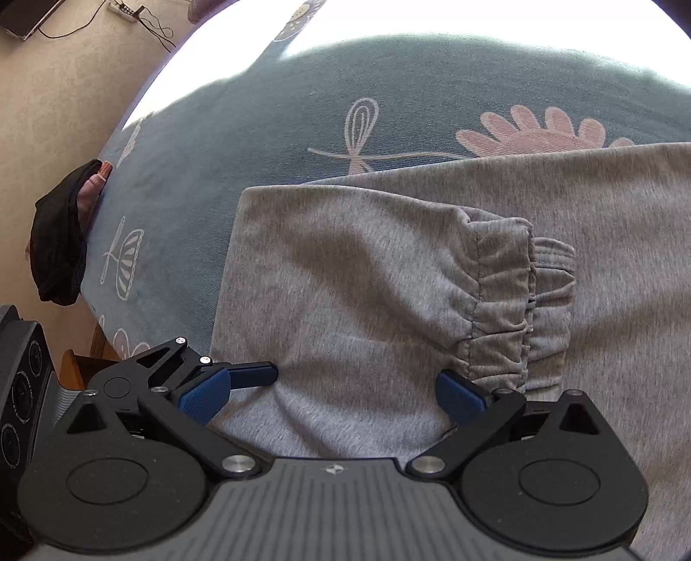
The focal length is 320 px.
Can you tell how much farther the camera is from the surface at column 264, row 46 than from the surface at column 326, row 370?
169 millimeters.

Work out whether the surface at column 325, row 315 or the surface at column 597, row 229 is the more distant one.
The surface at column 325, row 315.

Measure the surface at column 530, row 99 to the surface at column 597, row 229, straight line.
109 millimeters.

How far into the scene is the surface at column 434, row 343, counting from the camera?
151 millimeters.

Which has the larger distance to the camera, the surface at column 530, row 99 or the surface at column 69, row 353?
The surface at column 69, row 353.

